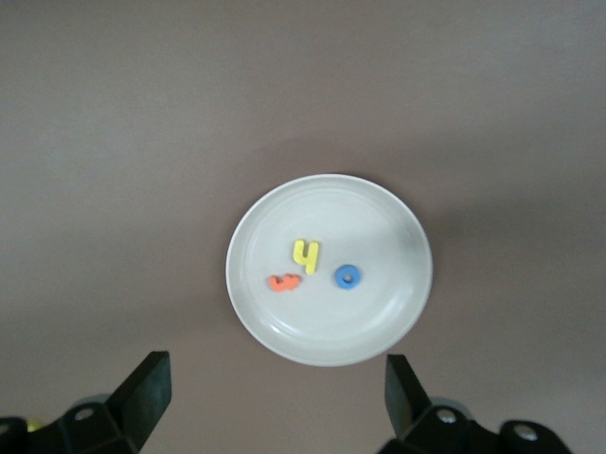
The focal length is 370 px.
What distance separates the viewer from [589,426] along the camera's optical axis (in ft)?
1.385

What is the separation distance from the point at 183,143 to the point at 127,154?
5.7 cm

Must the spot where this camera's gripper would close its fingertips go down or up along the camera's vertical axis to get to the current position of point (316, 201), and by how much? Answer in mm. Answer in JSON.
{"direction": "up", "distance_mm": 85}

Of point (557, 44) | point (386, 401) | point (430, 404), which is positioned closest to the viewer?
point (430, 404)

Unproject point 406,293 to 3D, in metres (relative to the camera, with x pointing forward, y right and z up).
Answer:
(0.371, 0.103, -0.066)

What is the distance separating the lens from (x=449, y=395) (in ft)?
1.366

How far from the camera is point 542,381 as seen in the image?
0.408m

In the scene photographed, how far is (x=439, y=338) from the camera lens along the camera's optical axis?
397 mm

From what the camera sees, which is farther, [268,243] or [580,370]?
[580,370]

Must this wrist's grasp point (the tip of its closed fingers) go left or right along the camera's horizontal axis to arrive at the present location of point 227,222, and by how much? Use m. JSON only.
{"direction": "left", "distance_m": 0.067}

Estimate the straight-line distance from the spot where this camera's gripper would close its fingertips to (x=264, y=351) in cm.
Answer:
25.8

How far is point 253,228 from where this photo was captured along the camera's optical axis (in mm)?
356

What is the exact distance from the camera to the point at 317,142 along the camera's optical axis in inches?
13.64

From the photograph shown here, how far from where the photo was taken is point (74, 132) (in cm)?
34.9

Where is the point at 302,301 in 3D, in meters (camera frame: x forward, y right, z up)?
(0.383, -0.003, -0.076)

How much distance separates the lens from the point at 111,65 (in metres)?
0.333

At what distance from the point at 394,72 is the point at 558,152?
0.571 ft

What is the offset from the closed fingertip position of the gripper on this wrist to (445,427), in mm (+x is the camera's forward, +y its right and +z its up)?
(-65, 49, 5)

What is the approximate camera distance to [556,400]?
414 millimetres

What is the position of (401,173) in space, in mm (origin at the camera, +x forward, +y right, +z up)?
(352, 93, 53)

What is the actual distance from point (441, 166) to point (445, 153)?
0.042 feet

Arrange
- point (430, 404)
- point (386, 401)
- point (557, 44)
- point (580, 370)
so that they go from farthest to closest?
point (580, 370) > point (557, 44) > point (386, 401) > point (430, 404)

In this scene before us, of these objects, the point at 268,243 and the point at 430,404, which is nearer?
the point at 430,404

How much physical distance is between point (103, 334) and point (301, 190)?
277 millimetres

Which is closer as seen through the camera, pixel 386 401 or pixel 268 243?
pixel 386 401

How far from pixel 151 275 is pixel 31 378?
0.672ft
